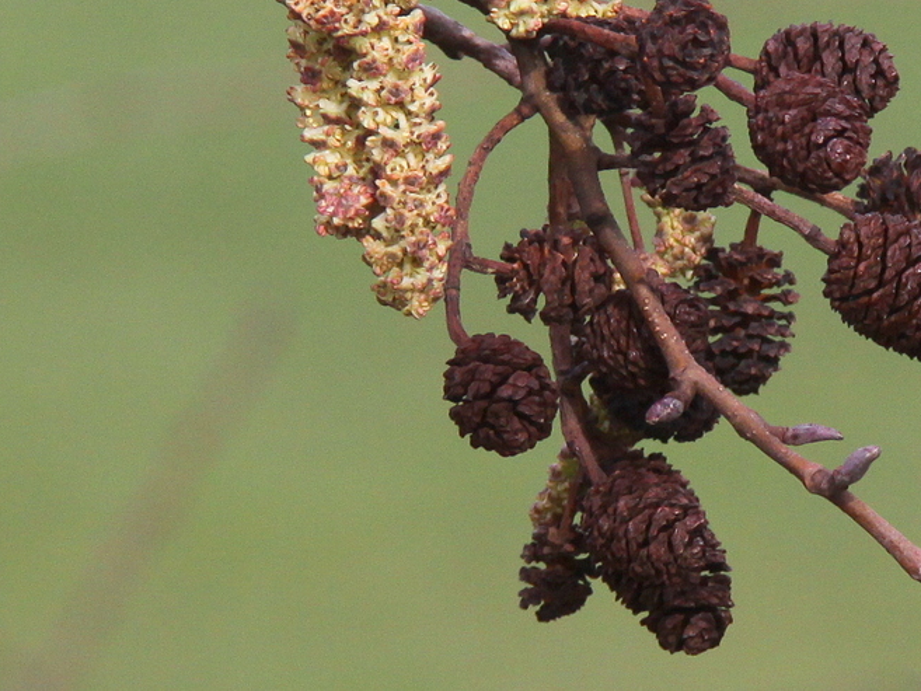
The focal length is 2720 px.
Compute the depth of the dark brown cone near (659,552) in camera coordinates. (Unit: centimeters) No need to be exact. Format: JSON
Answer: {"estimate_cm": 23}
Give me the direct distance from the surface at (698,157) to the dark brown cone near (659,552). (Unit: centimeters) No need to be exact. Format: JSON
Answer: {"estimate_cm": 3}
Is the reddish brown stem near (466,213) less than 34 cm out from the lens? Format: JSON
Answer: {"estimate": true}
